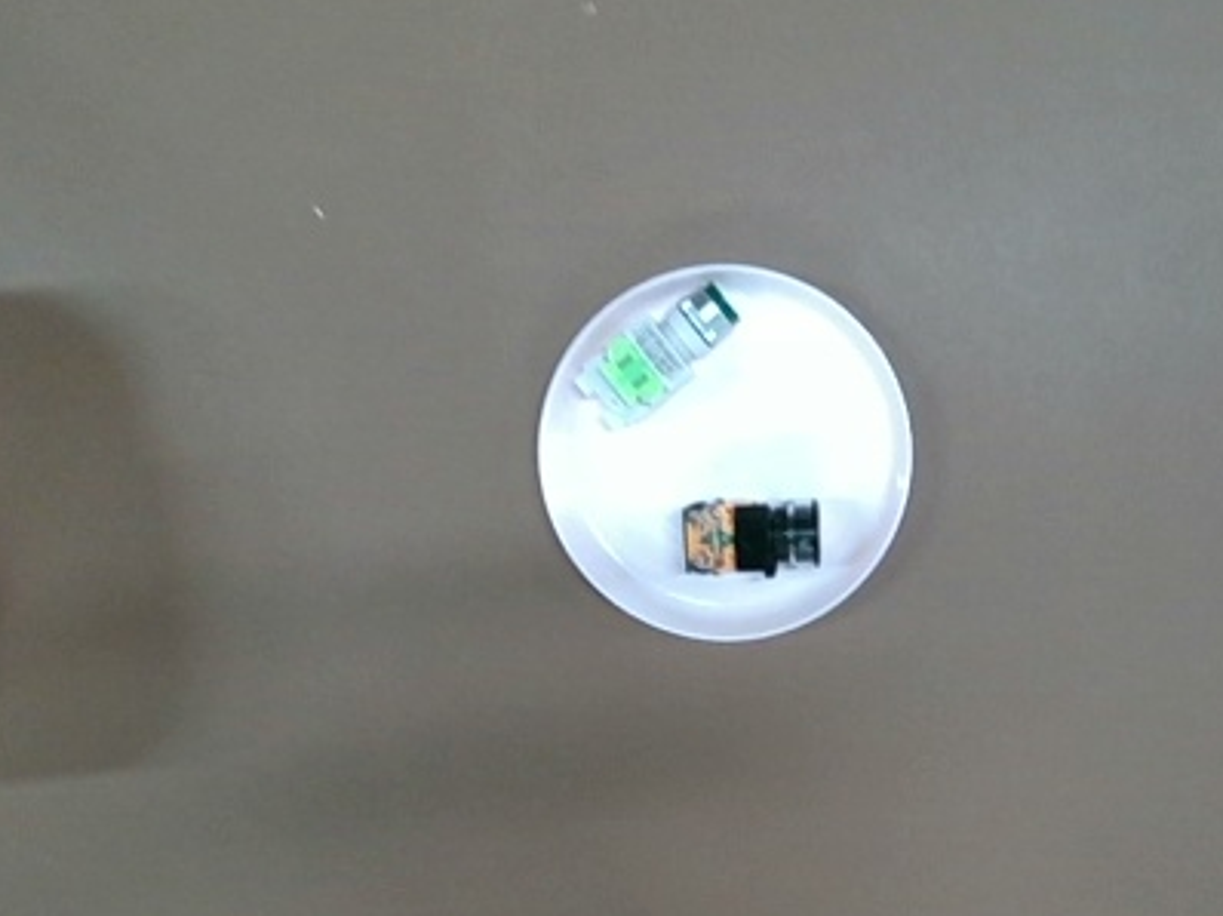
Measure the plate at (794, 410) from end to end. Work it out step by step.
True span ~ 18.5 cm
Opposite edges: (725, 265), (725, 640)
Span in the image = 640 - 265 = 375 px
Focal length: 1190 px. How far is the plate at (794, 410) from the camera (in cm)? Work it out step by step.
Depth = focal length * true span / span in the image = 1190 * 18.5 / 375 = 58.7 cm
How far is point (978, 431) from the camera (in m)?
0.596
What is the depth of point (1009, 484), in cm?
60.0
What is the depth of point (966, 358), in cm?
59.1
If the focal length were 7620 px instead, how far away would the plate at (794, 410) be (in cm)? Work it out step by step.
Depth = focal length * true span / span in the image = 7620 * 18.5 / 375 = 375.9 cm
